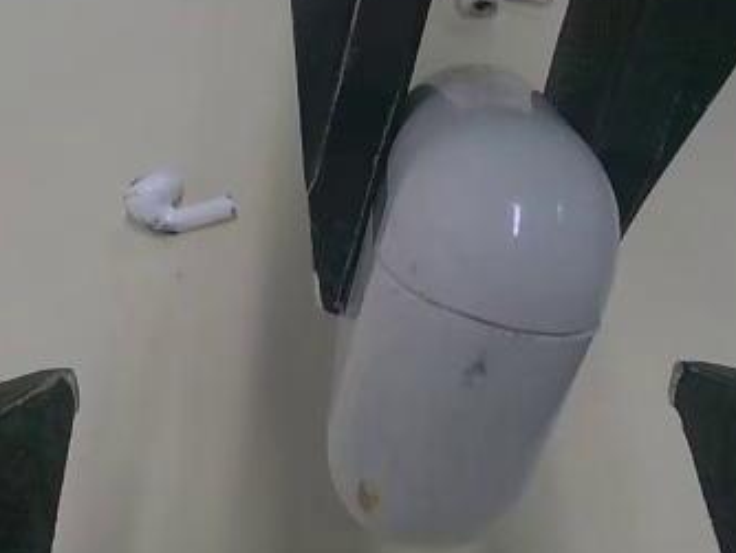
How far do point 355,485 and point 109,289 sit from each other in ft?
0.50

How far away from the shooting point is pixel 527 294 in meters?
0.08

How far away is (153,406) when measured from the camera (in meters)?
0.20

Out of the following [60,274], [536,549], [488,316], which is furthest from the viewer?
[60,274]

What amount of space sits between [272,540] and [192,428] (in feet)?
0.11

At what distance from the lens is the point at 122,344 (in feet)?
0.71

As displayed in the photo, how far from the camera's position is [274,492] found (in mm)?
190

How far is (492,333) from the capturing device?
0.262 ft

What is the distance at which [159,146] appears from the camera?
0.26m

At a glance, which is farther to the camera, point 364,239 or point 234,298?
point 234,298

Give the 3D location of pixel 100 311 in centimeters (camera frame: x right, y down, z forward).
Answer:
(-7.0, 0.9, 22.2)

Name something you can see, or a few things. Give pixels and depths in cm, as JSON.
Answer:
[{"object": "white earbud case", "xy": [470, 309], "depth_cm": 7.9}]

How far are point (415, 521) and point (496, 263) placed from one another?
0.098ft

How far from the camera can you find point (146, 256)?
234 mm

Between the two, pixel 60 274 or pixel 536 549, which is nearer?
pixel 536 549

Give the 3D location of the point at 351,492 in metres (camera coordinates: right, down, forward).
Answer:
(-0.002, 0.023, 0.092)

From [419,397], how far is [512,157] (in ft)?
0.08

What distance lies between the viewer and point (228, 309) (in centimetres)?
22.2
